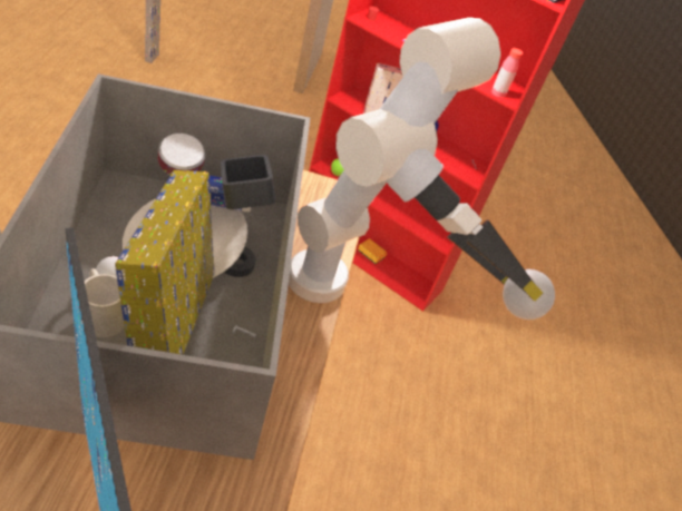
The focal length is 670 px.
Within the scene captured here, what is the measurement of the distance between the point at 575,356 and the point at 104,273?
1.880 metres

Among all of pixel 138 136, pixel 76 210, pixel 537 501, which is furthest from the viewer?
pixel 537 501

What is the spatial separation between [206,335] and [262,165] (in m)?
0.328

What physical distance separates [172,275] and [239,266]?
0.331 meters

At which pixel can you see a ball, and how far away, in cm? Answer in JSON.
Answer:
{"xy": [525, 302], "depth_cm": 86.1}

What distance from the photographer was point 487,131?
212.1 cm

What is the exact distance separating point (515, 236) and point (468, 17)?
1.174 meters

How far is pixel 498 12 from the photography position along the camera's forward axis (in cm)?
191.5

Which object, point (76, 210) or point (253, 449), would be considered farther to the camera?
point (76, 210)

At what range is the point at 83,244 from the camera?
1.214m

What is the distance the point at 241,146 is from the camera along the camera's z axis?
1.316 meters

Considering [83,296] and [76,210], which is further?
[76,210]

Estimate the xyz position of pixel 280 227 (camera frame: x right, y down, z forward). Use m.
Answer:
(-0.124, -0.057, 1.361)

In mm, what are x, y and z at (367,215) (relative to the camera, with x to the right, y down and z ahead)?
(46, -70, 1163)

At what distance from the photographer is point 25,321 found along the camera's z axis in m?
1.048

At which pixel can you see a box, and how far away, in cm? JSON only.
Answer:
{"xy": [168, 266], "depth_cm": 88.6}

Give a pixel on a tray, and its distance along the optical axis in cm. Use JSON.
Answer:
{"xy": [250, 188], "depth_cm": 111.3}

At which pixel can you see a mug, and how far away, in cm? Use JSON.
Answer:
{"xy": [104, 294], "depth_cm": 110.5}

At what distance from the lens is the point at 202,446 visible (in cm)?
97.4

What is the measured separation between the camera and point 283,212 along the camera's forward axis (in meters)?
1.397

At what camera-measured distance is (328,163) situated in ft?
8.117
